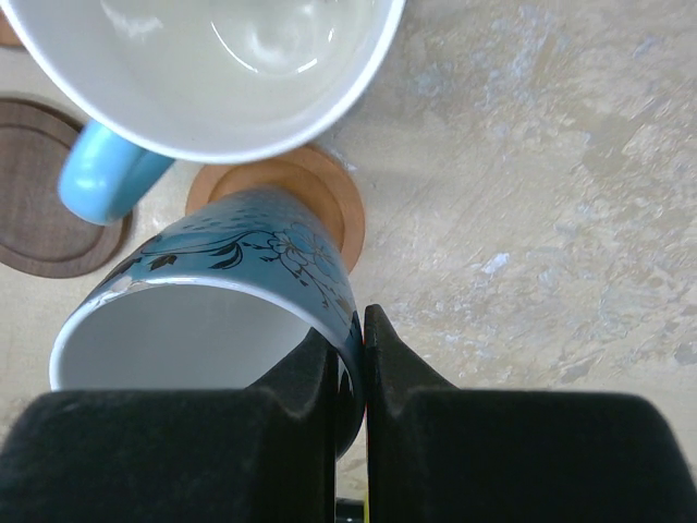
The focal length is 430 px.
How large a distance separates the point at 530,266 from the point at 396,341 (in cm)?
15.4

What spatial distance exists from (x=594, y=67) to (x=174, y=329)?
20.9 centimetres

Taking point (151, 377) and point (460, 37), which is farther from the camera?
point (460, 37)

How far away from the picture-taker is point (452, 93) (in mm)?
195

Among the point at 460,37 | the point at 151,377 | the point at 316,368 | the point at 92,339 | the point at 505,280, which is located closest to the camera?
the point at 316,368

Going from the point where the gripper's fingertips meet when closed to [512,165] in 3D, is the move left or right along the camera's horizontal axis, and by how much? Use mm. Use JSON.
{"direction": "right", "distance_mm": 78}

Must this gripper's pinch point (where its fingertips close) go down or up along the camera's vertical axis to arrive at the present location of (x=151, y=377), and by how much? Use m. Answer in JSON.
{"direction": "down", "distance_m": 0.021}

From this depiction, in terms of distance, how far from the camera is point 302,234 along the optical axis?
0.459ft

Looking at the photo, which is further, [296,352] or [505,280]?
[505,280]

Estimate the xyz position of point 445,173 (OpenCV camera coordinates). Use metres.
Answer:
(0.044, -0.046, 0.211)

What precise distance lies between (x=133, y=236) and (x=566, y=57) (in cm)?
22.7

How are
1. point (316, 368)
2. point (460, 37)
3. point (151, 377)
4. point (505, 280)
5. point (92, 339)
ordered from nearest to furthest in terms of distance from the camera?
point (316, 368) < point (92, 339) < point (151, 377) < point (460, 37) < point (505, 280)

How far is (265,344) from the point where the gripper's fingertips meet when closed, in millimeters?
43

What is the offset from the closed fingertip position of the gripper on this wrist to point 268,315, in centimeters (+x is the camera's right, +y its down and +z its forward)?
(-3.4, 0.4, 2.5)

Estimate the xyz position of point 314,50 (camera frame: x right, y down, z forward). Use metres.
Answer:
(-0.017, -0.090, 0.177)

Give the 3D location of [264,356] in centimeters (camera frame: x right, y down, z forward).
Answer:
(-3.6, 3.5, 16.9)

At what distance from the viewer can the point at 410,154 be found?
207mm

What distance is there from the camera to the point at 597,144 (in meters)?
0.205

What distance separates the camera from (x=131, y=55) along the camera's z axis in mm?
111

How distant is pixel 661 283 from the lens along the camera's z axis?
0.787ft

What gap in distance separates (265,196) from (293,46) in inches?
2.57

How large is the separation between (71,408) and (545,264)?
236 millimetres

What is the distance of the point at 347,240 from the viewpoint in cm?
22.0

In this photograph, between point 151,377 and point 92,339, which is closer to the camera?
point 92,339

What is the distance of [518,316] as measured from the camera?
24.8cm

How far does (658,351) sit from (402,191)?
0.630 feet

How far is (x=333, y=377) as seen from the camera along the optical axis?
85 mm
